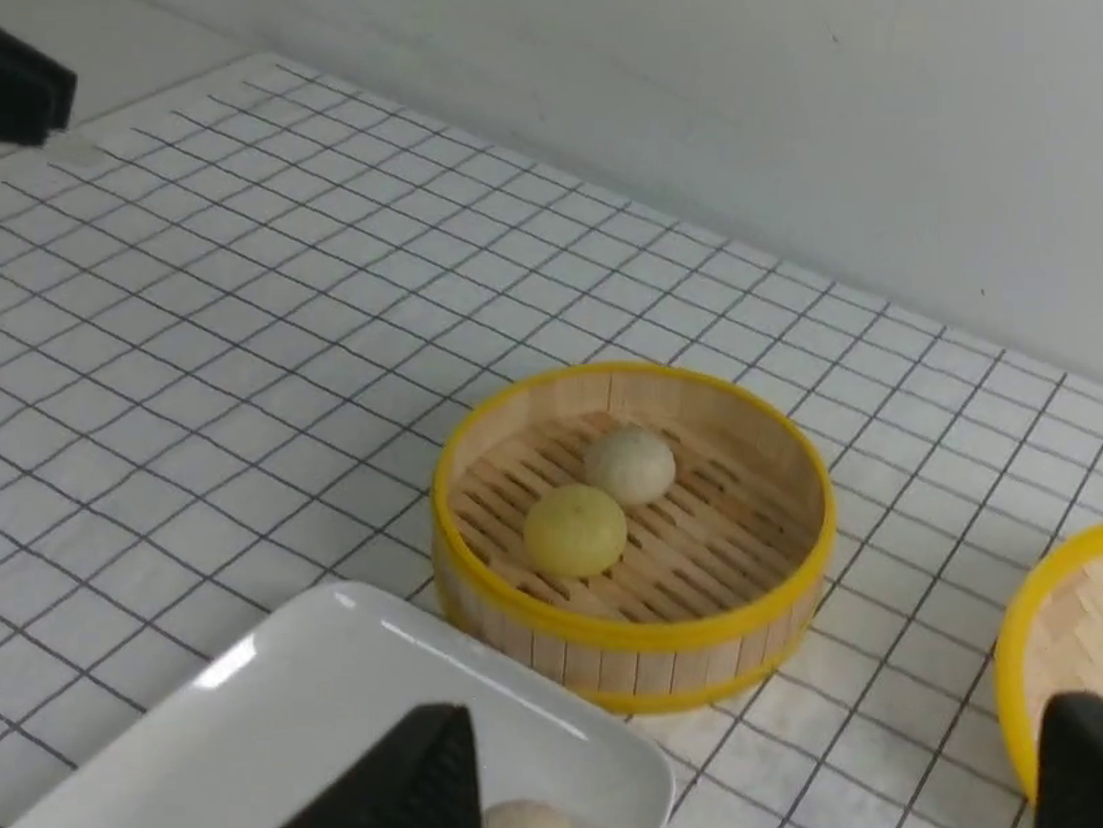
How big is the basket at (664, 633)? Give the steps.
Real span ≈ 22.6 cm
Edges: (454, 433), (810, 620)
Span in the image = √((810 - 454)² + (620 - 433)²) = 402 px
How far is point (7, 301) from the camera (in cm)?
84.9
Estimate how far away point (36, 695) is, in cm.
60.6
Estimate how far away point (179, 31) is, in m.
1.220
